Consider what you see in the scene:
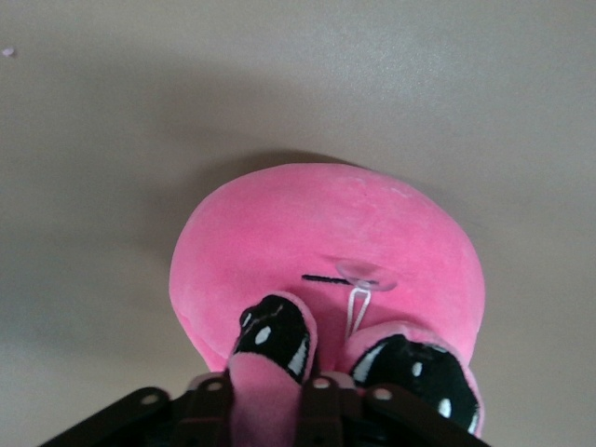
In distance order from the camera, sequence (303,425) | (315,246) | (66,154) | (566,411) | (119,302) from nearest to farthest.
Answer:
(303,425)
(315,246)
(66,154)
(119,302)
(566,411)

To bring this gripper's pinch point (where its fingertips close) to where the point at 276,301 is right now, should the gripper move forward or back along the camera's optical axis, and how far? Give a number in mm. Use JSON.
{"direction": "back", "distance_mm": 23}

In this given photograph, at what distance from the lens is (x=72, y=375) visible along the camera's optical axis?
325mm

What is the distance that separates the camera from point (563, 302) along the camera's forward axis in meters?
0.307

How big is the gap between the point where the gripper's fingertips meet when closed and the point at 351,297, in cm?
4.9

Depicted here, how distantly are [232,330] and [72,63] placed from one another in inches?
7.77

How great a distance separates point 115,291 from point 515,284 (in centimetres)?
33.0

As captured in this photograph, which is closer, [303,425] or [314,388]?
[303,425]

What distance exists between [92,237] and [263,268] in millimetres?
172

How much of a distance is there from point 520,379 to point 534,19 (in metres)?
0.306

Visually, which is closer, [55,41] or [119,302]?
[55,41]

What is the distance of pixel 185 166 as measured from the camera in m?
0.254

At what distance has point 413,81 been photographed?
23.6 cm

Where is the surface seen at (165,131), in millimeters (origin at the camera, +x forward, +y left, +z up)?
(245, 92, 64)

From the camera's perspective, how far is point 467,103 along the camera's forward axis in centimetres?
24.2

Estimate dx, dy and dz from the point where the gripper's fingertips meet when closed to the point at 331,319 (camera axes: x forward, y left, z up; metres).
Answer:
(0.019, -0.027, 0.012)

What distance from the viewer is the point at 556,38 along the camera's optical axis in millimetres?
228

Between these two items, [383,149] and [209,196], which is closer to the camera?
[209,196]

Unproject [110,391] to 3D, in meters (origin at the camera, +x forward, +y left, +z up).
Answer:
(0.334, 0.177, -0.156)

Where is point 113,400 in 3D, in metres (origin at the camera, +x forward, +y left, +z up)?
(0.338, 0.177, -0.167)

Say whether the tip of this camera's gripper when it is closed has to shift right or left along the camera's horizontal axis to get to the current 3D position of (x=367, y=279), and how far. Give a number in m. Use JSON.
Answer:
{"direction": "right", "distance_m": 0.046}

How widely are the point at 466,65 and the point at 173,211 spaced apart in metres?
0.225

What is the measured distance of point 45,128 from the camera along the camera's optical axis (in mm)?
242

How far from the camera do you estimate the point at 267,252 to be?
0.575ft

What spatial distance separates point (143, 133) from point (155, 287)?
12.3 centimetres

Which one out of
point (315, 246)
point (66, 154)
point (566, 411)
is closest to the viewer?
point (315, 246)

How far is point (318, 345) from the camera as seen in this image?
6.63 inches
